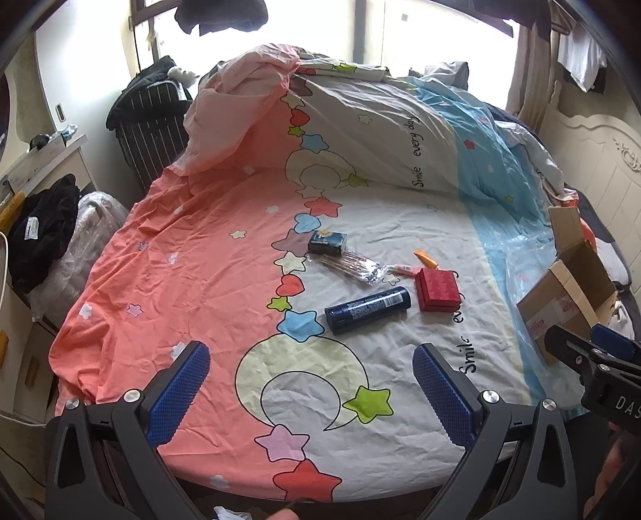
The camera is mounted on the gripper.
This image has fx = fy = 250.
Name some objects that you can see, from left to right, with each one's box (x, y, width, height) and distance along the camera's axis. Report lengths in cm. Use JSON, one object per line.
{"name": "small dark blue box", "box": [308, 231, 39, 25], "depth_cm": 44.1}
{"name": "clear plastic bag", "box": [312, 250, 79, 35], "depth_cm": 41.5}
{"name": "dark blue bottle", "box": [325, 287, 86, 48], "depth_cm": 34.9}
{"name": "orange tube", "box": [414, 250, 25, 19], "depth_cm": 45.3}
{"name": "red box", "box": [415, 268, 46, 44], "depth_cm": 37.2}

